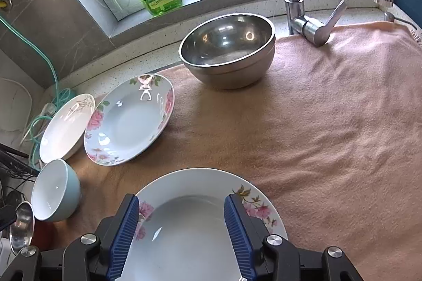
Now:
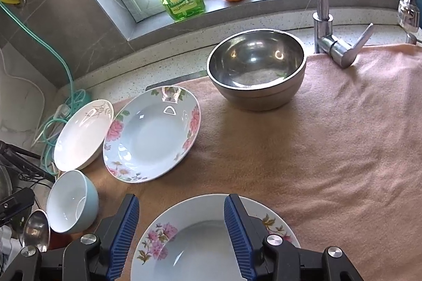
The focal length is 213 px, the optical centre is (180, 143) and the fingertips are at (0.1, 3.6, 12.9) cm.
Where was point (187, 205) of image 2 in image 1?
[162, 182]
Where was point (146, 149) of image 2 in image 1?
[125, 135]
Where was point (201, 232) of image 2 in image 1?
[177, 208]
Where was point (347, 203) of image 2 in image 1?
[329, 172]
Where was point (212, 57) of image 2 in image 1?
[185, 42]
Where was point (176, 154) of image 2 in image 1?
[152, 135]
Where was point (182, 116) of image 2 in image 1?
[158, 101]
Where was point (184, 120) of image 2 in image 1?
[161, 105]
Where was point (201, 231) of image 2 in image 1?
[177, 207]
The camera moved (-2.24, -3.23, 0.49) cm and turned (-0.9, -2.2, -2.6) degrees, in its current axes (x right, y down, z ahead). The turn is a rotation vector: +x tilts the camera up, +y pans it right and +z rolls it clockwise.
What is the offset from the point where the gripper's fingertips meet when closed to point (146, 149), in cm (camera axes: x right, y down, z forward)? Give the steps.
In image 1: (125, 135)
Lens distortion: small
Corrected for the turn = (125, 135) rotated by (0.9, 2.2, 2.6) degrees = (134, 129)
Shift in y = 129 - 149 = -20 px
Pixels from centre = 129 - 143 = -14 px
Depth = (focal length * move down - pixels from centre * move ahead) / shift = (213 * (-3.23) - (-14) * 0.49) / (-20) = (-687.99 - (-6.86)) / (-20) = -681.13 / (-20) = 34.1 cm
Right of the camera = (x - centre x) * depth / focal length = (146 - 180) * 34.1 / 213 = -5.4 cm
Down from the camera = (y - centre y) * depth / focal length = (149 - 143) * 34.1 / 213 = 1.0 cm
Offset = (right, down, depth) - fingertips = (-5.4, 1.0, 34.1) - (0.1, 3.6, 12.9) = (-5.5, -2.6, 21.2) cm
Between the fingers? no
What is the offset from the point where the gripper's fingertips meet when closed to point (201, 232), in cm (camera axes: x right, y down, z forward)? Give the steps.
In image 1: (177, 208)
Lens distortion: too large to triangulate
Estimated depth ≈ 23.2 cm
Right of the camera ≈ 2.4 cm
Down from the camera ≈ 10.3 cm
Offset = (right, down, depth) - fingertips = (2.4, 10.3, 23.2) - (0.1, 3.6, 12.9) = (2.3, 6.7, 10.3) cm
Between the fingers? no
